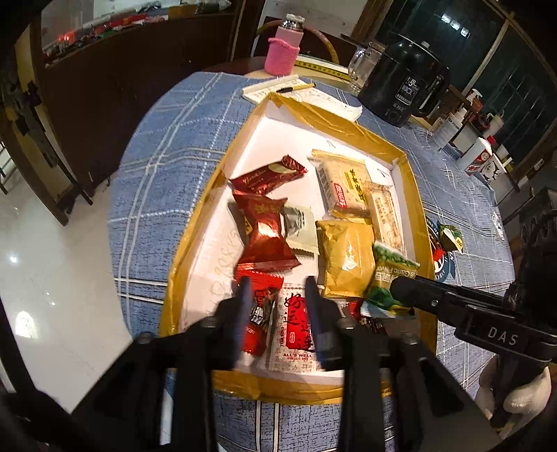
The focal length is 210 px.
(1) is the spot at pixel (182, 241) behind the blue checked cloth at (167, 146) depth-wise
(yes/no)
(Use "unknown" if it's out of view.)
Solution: No.
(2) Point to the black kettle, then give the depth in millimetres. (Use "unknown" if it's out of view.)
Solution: (404, 87), 344mm
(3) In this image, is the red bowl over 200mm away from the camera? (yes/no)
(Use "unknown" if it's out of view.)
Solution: unknown
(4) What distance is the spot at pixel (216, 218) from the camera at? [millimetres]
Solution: 185mm.
